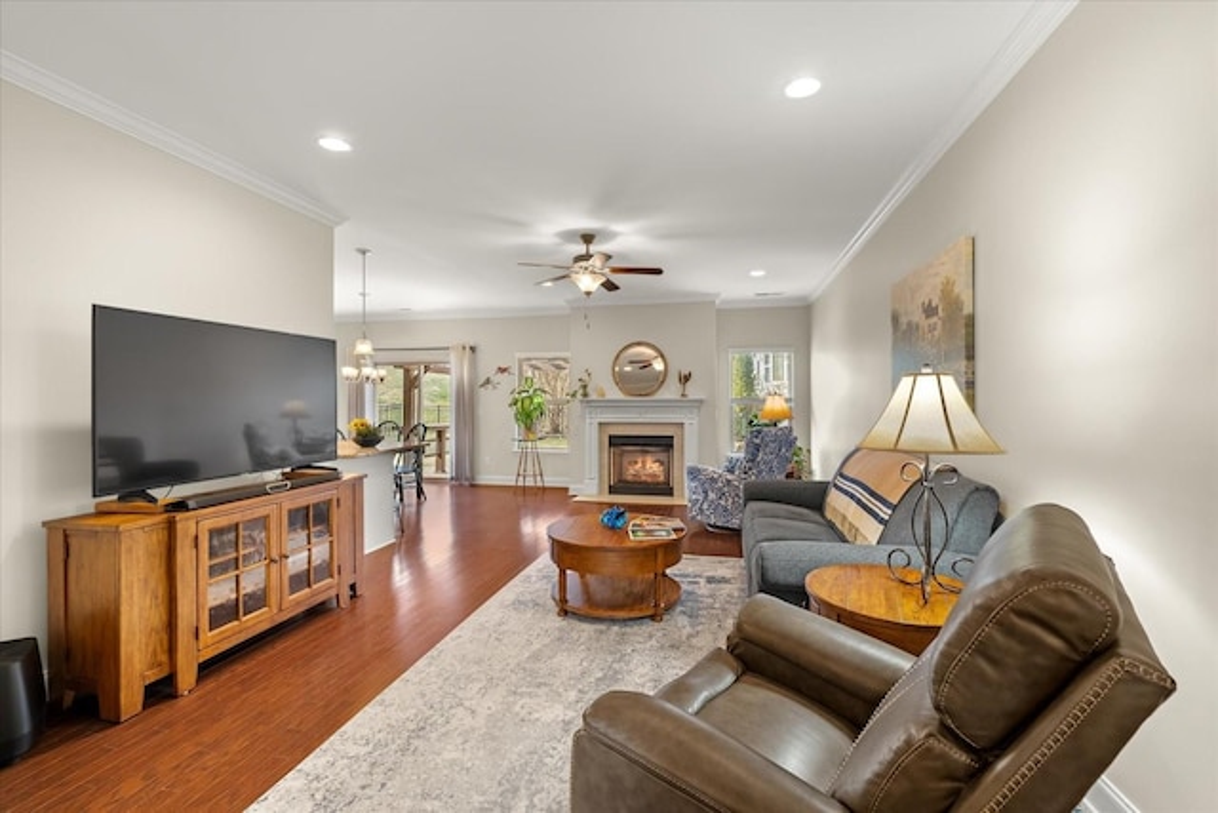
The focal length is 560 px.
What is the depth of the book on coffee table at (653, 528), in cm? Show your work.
Edges: (627, 528), (686, 528)
Actual size ~ 36.5 cm
Apparent size = 686 - 627 = 59 px
Distance = focal length * actual size / apparent size = 560 * 36.5 / 59 = 346.4 cm
